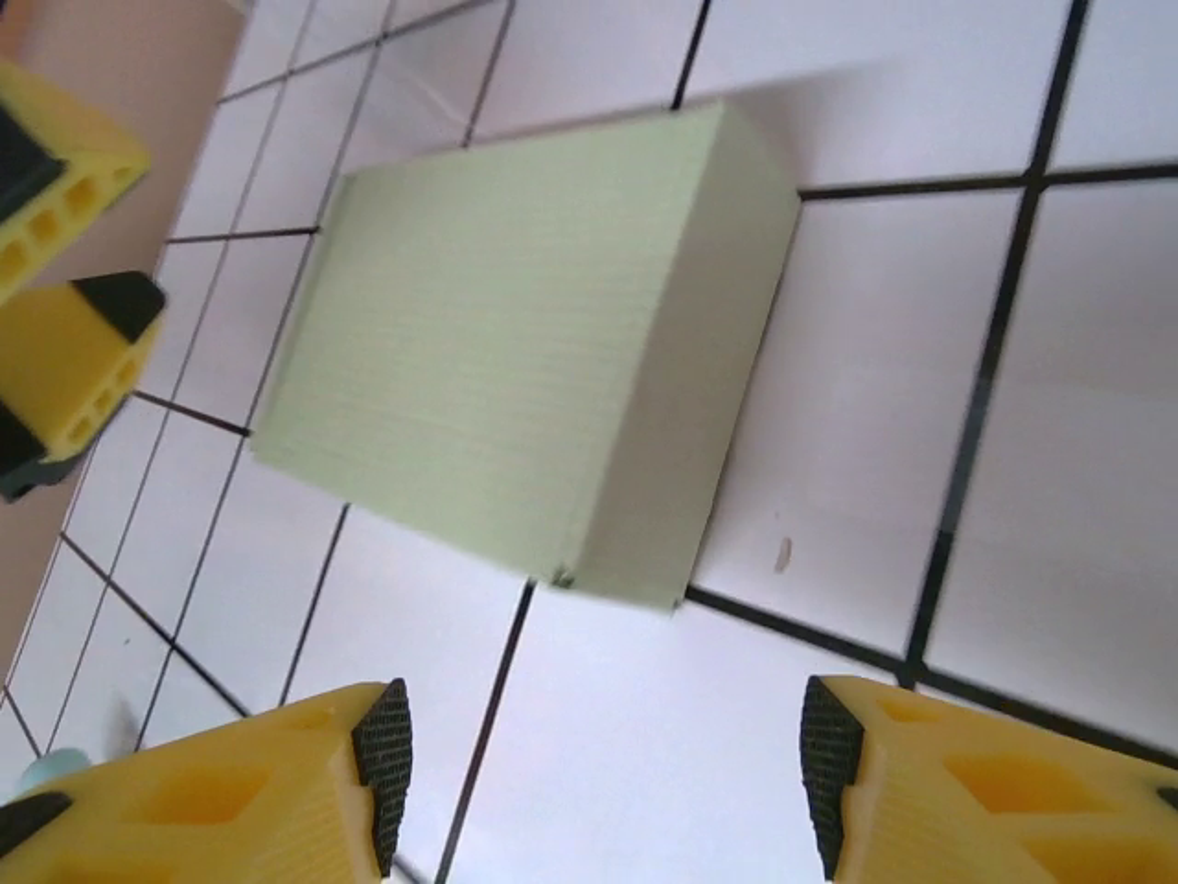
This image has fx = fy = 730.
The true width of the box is 4.0 inches.
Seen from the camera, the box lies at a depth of 6.6 inches.
